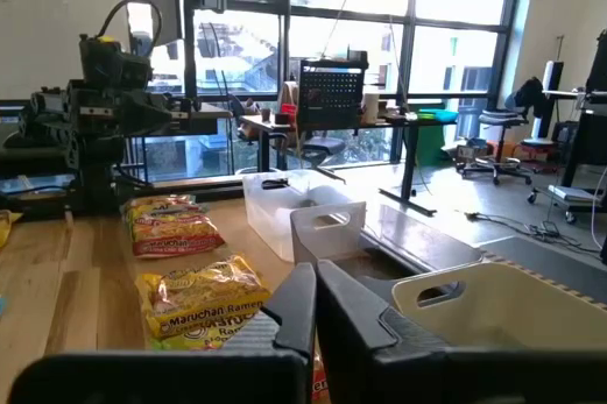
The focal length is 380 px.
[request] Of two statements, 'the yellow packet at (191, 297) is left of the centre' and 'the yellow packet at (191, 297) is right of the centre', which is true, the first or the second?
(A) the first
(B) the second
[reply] (A)
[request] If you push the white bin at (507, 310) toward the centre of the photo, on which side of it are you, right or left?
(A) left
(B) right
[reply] (B)
